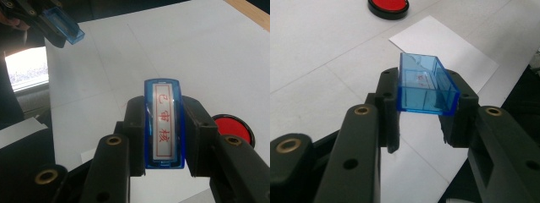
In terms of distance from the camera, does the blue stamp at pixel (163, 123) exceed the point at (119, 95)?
no
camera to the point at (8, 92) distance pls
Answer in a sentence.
From the lens, the point at (8, 92) is about 17.3in away.
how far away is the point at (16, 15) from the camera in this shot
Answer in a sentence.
The range from the camera to the point at (16, 15) is 9.1in.
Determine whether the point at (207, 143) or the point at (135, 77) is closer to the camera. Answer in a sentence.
Weighing the point at (207, 143) against the point at (135, 77) for camera distance, the nearer is the point at (207, 143).
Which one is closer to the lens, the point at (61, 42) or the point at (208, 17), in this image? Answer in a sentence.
Out of the point at (61, 42) and the point at (208, 17), closest to the camera is the point at (61, 42).
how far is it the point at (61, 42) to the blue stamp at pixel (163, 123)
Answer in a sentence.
Measured in 3D, the distance from the point at (61, 42) to the blue stamp at pixel (163, 123) is 8.0in.
